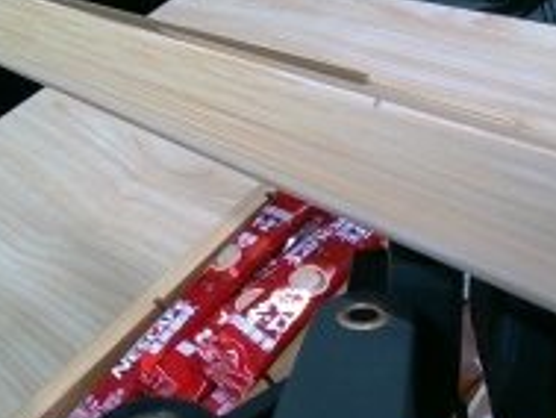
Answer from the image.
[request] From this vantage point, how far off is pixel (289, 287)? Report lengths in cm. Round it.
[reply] Estimated at 26 centimetres.
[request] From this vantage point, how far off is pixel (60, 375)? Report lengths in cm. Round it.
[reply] Estimated at 28 centimetres.
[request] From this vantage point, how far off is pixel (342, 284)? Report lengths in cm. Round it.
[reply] Estimated at 26 centimetres.
